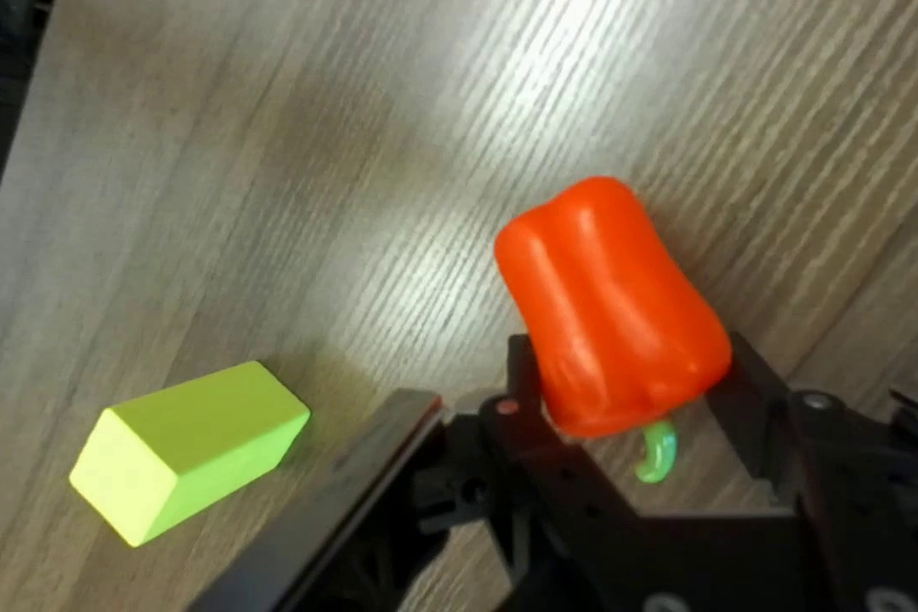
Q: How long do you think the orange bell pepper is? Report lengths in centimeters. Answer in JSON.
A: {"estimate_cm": 5.7}
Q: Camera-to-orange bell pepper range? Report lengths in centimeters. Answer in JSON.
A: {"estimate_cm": 14.3}
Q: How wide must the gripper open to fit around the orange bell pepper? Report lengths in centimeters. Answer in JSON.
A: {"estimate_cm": 4.0}
